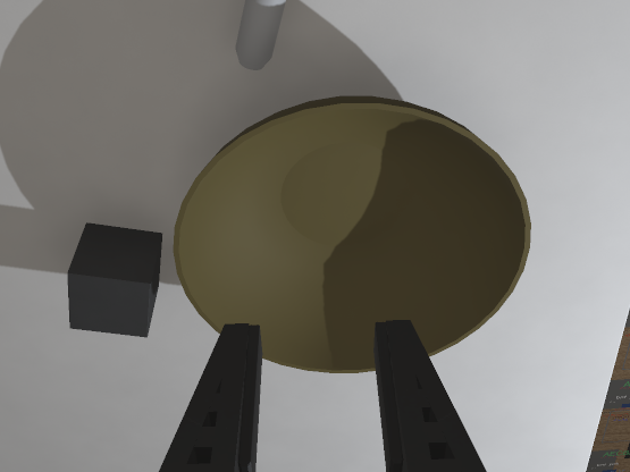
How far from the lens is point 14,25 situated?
0.35m

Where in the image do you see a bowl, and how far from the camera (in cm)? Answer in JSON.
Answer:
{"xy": [352, 230], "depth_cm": 43.3}

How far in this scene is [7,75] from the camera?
36.4 cm

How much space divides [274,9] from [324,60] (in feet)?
0.15

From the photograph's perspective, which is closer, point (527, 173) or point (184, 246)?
point (184, 246)

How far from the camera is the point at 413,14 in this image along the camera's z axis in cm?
34.8

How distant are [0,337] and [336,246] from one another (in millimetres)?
258

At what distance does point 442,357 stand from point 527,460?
16.9 cm

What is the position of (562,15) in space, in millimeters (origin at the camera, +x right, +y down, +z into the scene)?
(125, -112, 350)

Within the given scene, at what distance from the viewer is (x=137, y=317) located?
416 mm

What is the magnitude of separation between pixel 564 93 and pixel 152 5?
0.22m

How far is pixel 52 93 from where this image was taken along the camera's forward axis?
0.37 meters

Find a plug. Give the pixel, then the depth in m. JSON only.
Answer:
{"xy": [261, 18], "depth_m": 0.328}

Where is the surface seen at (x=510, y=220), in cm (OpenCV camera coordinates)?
(10.6, -0.8, 37.5)

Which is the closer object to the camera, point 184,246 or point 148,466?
point 184,246

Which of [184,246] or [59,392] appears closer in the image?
[184,246]

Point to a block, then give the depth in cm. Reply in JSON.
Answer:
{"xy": [114, 280], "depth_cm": 39.7}

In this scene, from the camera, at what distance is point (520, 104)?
0.38 meters

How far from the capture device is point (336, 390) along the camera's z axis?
0.54 metres

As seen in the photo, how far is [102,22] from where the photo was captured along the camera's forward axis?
347mm
